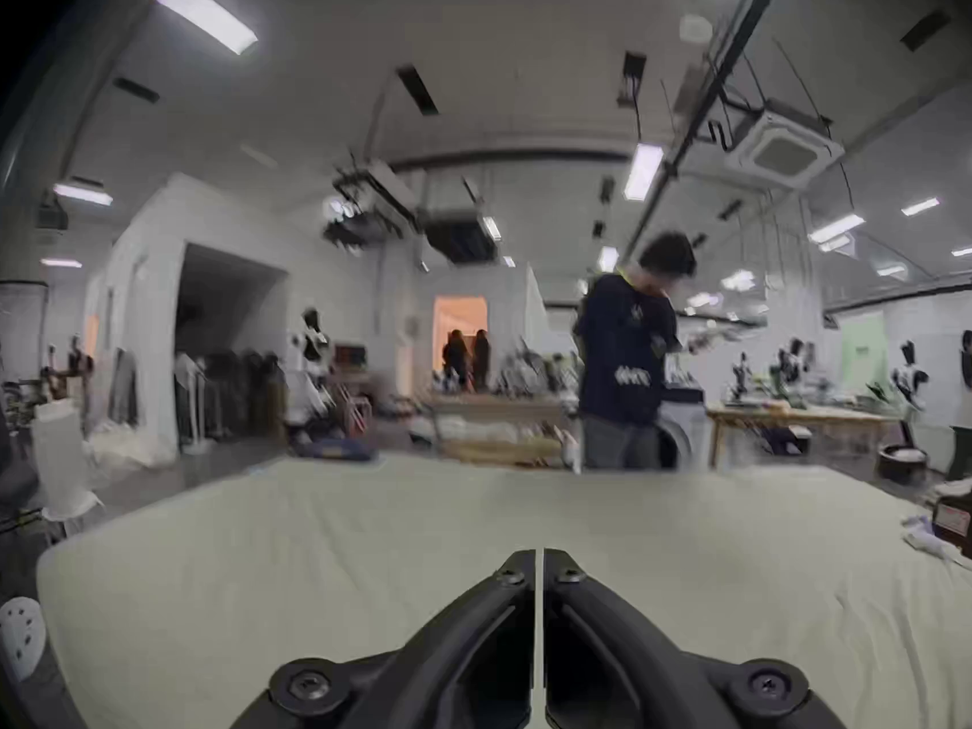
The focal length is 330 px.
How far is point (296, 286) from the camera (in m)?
3.82
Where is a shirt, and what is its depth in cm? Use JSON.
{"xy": [626, 326], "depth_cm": 130.9}
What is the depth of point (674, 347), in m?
1.36
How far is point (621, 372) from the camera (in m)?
1.32
